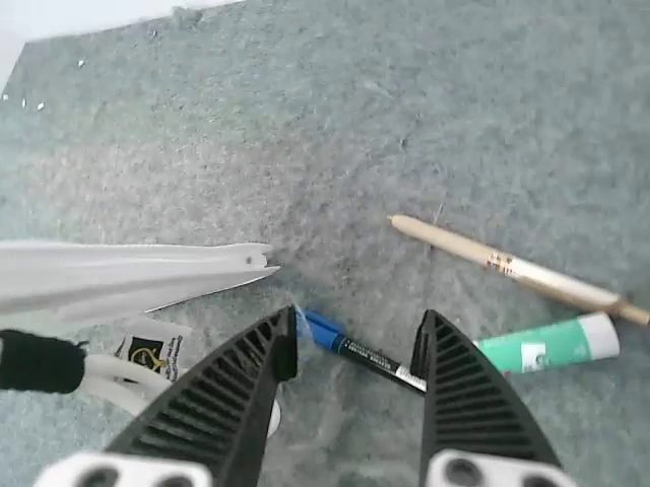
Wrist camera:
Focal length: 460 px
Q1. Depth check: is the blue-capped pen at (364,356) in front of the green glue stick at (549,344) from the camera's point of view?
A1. no

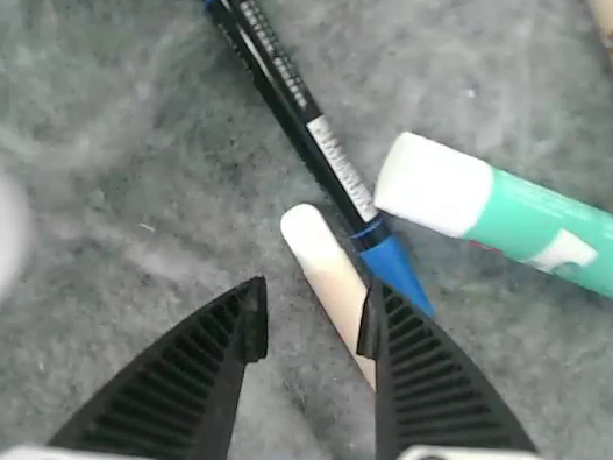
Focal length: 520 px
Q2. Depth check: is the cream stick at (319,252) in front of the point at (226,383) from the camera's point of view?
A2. no

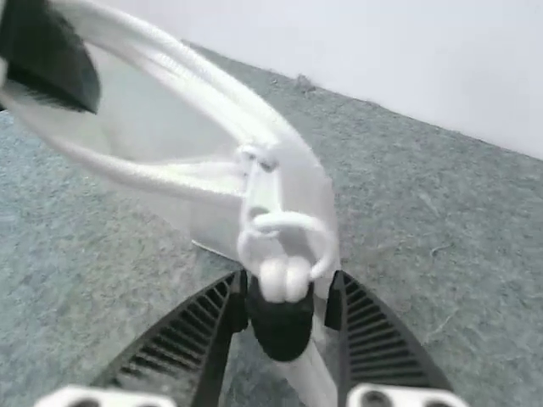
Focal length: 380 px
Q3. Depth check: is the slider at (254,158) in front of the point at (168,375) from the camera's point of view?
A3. no

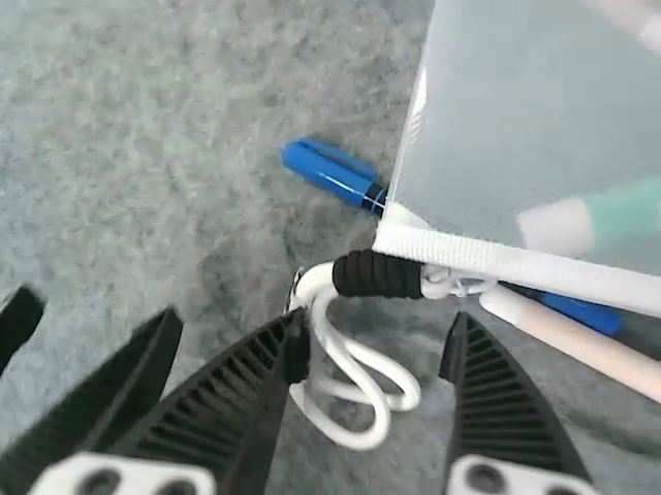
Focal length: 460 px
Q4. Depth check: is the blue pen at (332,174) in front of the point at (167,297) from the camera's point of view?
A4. yes

